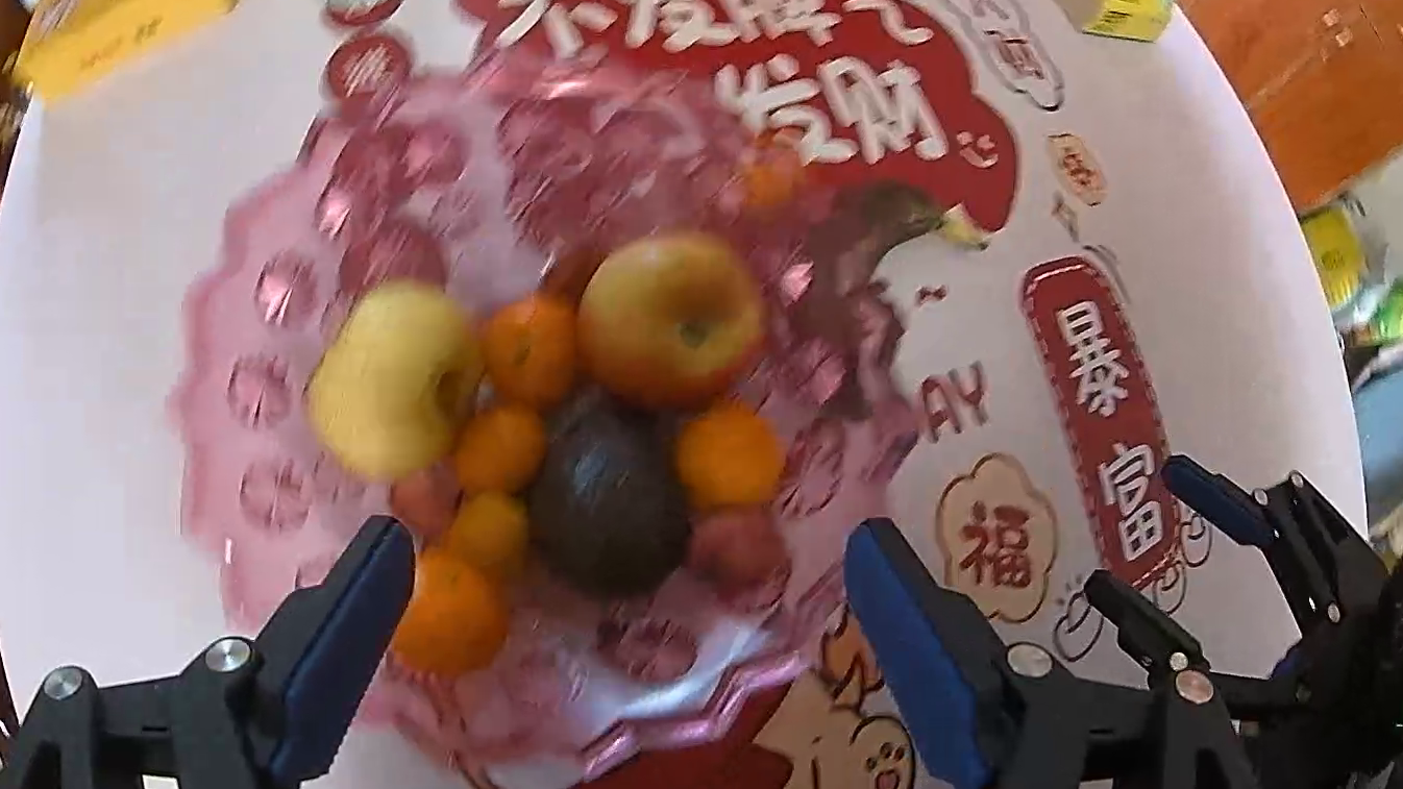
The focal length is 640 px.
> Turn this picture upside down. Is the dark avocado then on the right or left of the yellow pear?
Left
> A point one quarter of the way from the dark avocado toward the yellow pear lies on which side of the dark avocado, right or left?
Left
